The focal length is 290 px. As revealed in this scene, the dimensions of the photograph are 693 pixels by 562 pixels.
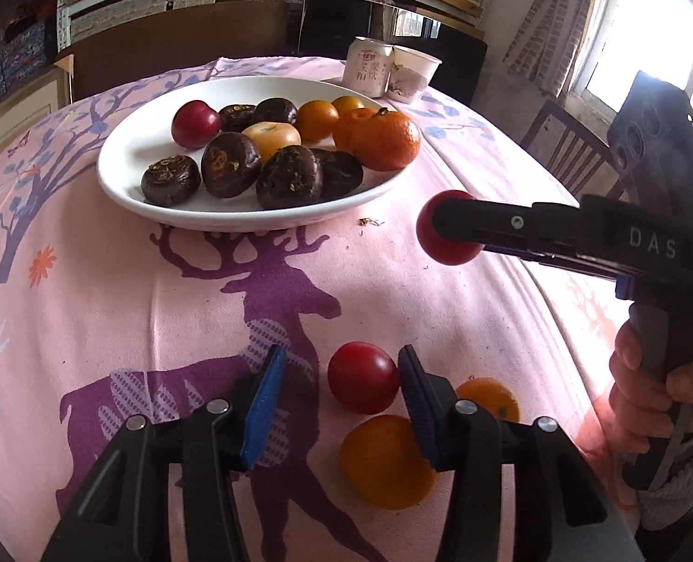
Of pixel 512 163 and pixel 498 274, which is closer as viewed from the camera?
pixel 498 274

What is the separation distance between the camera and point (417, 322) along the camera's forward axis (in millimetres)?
151

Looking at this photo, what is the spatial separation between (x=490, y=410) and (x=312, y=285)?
4.17 inches

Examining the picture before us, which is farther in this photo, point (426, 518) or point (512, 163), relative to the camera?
point (512, 163)

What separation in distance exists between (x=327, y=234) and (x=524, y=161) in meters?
0.329

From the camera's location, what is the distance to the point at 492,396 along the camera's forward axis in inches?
3.95

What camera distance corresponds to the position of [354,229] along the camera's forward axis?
0.596 ft

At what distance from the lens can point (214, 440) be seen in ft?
0.197

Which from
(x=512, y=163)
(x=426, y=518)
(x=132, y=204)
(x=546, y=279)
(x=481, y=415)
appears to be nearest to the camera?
(x=481, y=415)

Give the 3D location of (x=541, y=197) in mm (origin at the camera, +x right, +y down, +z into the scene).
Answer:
(233, -100, 272)

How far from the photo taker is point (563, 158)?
615mm

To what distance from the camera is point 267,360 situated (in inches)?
4.13

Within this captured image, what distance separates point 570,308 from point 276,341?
0.226 metres

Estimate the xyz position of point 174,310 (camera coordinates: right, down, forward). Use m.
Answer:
(-0.086, 0.015, 0.124)

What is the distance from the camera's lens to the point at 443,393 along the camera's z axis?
0.084 meters

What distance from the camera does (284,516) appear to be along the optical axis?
0.084 meters

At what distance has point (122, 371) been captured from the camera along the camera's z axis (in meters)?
0.100

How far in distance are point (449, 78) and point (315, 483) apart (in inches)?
60.72

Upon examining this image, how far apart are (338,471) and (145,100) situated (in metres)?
0.457

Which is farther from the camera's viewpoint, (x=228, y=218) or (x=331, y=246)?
(x=331, y=246)

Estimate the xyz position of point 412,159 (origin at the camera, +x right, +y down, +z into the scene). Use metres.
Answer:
(0.042, -0.078, 0.167)

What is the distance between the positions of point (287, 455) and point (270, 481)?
0.045 feet

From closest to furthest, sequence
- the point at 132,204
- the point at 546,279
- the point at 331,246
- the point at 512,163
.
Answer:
1. the point at 132,204
2. the point at 331,246
3. the point at 546,279
4. the point at 512,163
